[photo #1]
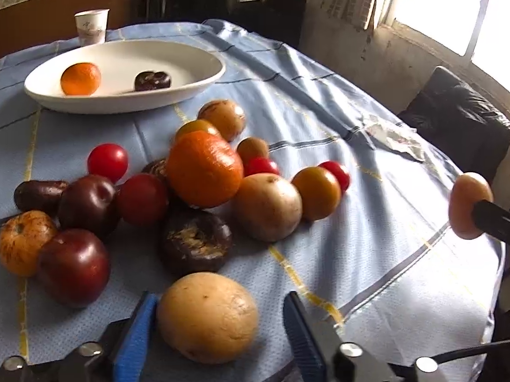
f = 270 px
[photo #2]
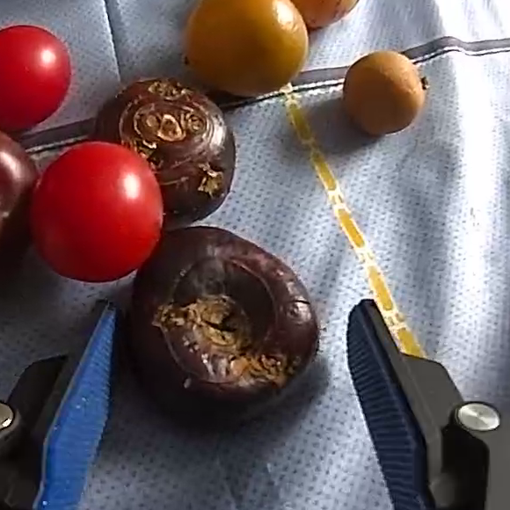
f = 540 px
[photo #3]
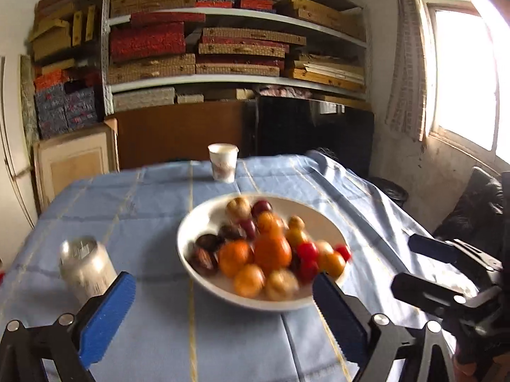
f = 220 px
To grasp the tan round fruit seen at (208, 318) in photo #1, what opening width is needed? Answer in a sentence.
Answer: The width across the tan round fruit seen at (208, 318) in photo #1 works out to 44 mm.
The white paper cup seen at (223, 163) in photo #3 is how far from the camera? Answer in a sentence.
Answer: The camera depth at the white paper cup seen at (223, 163) in photo #3 is 519 mm.
